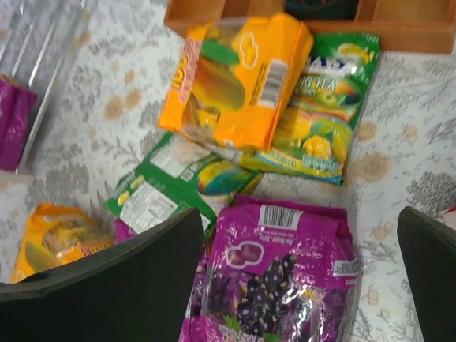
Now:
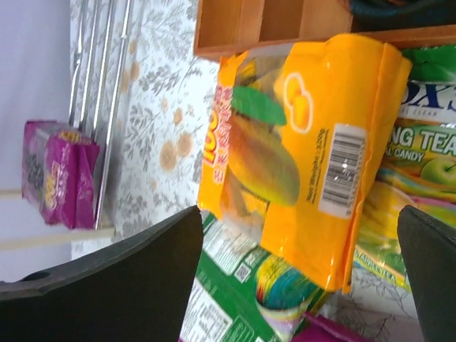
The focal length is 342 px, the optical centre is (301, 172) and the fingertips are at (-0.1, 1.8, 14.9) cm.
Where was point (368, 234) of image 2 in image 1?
[280, 139]
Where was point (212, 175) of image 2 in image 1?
[177, 98]
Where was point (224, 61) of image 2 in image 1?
[193, 27]
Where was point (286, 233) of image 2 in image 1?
[233, 125]
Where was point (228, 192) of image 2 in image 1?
[189, 109]
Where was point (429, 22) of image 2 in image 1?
[323, 17]
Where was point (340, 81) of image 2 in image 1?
[276, 38]
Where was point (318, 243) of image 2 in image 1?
[255, 124]
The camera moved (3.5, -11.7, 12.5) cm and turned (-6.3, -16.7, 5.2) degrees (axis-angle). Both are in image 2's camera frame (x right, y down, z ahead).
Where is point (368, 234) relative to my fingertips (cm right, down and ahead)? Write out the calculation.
Same point in image 1: (280, 139)
Lens distortion: small
Corrected for the turn = (280, 139) rotated by (6.3, 16.7, -5.2) degrees = (377, 96)
Parallax in y = 96 - 234 = -138 px
Pixels from centre = 96 - 172 = -76 px
Depth = (focal length * move down - pixels from centre * move ahead) / parallax = (342 * (-11.7) - (-76) * 12.5) / (-138) = (-4001.4 - (-950)) / (-138) = -3051.4 / (-138) = 22.1 cm
Right of the camera = (x - centre x) * depth / focal length = (368 - 301) * 22.1 / 342 = 4.3 cm
Down from the camera = (y - centre y) * depth / focal length = (234 - 172) * 22.1 / 342 = 4.0 cm
From the fingertips = (right, down, depth) - fingertips = (4.3, 4.0, 22.1) - (-0.1, 1.8, 14.9) = (4.4, 2.2, 7.2) cm
Between the fingers? no
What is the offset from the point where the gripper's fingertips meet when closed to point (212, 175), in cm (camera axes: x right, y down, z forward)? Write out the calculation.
Same point in image 1: (177, 98)
Lens distortion: small
Corrected for the turn = (177, 98) rotated by (6.3, 16.7, -5.2) degrees = (272, 70)
Parallax in y = 70 - 175 = -105 px
Pixels from centre = 70 - 172 = -102 px
Depth = (focal length * move down - pixels from centre * move ahead) / parallax = (342 * (-11.7) - (-102) * 12.5) / (-105) = (-4001.4 - (-1275)) / (-105) = -2726.4 / (-105) = 26.0 cm
Right of the camera = (x - centre x) * depth / focal length = (212 - 301) * 26.0 / 342 = -6.8 cm
Down from the camera = (y - centre y) * depth / focal length = (175 - 172) * 26.0 / 342 = 0.2 cm
From the fingertips = (right, down, depth) - fingertips = (-6.8, 0.2, 26.0) - (-0.1, 1.8, 14.9) = (-6.7, -1.6, 11.1) cm
Between the fingers? no
